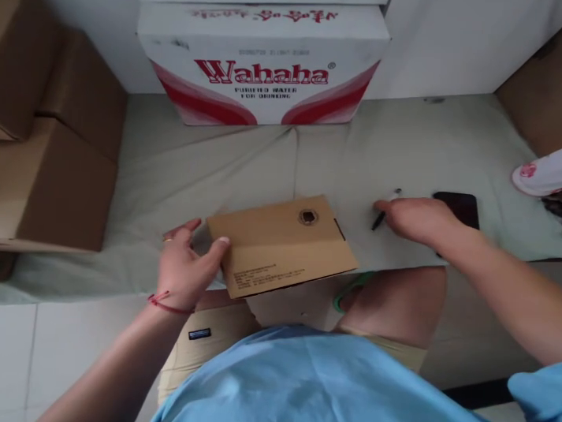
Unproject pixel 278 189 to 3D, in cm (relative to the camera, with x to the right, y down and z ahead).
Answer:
(-0.5, -4.9, 47.0)

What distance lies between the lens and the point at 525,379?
8.80 inches

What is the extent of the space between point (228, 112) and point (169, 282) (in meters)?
0.405

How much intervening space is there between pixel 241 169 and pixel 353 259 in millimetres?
297

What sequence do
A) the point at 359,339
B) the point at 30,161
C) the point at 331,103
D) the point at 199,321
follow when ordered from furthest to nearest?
the point at 331,103
the point at 199,321
the point at 359,339
the point at 30,161

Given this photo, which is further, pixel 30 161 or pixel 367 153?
pixel 367 153

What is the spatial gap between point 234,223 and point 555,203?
24.39 inches

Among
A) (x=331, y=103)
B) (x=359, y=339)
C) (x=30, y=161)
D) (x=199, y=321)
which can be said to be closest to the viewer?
(x=30, y=161)

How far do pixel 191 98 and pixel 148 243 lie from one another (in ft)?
1.073

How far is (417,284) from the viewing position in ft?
1.358

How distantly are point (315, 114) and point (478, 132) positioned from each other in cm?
37.3

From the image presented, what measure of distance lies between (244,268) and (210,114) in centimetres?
37.8

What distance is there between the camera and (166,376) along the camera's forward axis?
1.280 feet

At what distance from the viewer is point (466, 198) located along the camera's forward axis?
0.474m

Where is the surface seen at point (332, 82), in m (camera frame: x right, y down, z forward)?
(0.085, -0.272, 0.433)

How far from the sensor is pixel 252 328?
48.4 centimetres

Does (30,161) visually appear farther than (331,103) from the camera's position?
No

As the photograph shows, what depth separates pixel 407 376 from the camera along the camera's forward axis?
0.242 meters

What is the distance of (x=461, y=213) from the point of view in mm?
458

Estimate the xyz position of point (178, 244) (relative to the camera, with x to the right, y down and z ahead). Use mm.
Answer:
(-125, 56, 306)

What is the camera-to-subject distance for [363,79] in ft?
1.423

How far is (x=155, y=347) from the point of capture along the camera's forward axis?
25.6 cm
